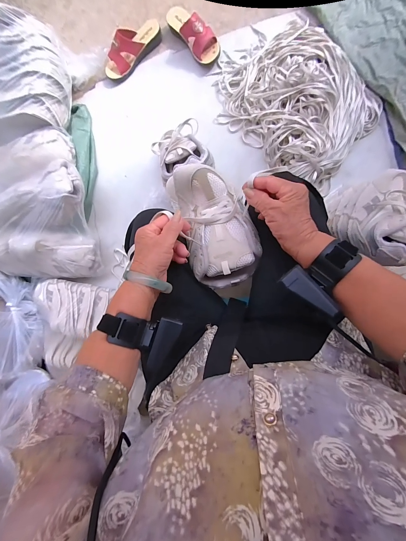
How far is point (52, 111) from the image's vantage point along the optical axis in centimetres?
77.0

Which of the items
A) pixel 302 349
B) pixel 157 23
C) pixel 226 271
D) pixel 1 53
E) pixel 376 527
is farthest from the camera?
pixel 157 23

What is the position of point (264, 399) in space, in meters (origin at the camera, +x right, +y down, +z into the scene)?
(0.050, 0.105, 0.194)

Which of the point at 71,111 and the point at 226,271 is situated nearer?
the point at 226,271

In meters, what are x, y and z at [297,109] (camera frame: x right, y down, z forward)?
(0.274, -0.465, 0.693)

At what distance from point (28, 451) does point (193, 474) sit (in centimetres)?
16.7

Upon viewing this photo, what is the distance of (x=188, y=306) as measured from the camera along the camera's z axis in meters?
0.383

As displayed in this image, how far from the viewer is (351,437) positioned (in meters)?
0.168

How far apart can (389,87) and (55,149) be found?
3.346 ft

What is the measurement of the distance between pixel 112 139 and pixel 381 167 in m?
0.899

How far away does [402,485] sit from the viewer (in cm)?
14.2

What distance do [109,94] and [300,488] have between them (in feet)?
3.666

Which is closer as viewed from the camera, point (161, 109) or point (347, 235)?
point (347, 235)

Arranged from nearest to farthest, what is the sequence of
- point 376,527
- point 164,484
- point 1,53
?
point 376,527, point 164,484, point 1,53

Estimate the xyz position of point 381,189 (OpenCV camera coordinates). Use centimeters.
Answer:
(37.0, -16.9, 49.8)

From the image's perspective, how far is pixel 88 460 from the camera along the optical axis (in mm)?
220

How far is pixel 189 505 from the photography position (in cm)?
15.2

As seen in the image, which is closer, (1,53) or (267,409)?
(267,409)

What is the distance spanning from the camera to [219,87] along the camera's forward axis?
0.789 meters

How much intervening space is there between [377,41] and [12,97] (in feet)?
3.654

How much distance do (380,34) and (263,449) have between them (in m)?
1.111

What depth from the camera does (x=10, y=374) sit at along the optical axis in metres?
0.734

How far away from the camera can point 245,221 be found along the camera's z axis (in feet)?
1.213
